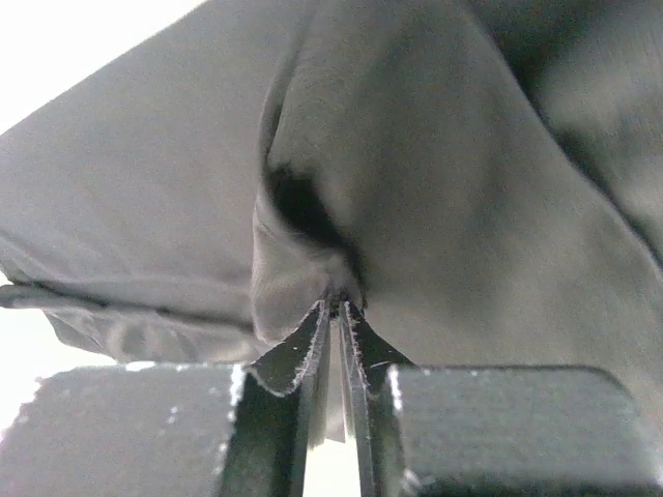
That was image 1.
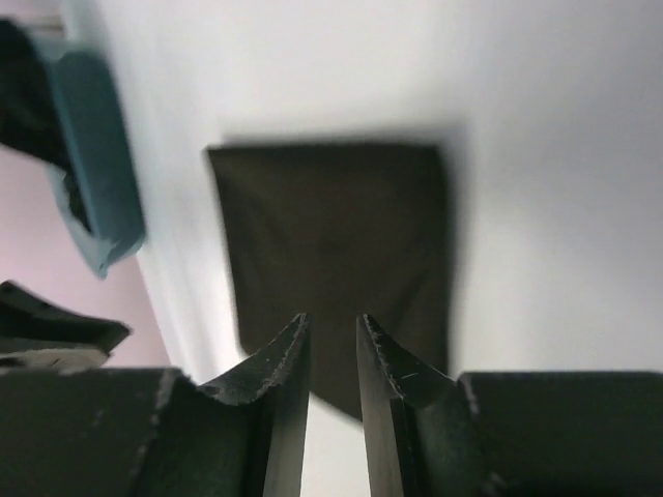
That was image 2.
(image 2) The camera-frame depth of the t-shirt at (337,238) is ten inches.
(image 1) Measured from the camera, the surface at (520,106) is four inches away.
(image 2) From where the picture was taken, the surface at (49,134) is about twenty inches away.
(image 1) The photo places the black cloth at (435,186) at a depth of five inches.
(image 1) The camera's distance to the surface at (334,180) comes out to five inches.
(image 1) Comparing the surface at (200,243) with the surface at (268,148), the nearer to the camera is the surface at (268,148).
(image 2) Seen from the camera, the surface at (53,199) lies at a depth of twenty-eight inches.
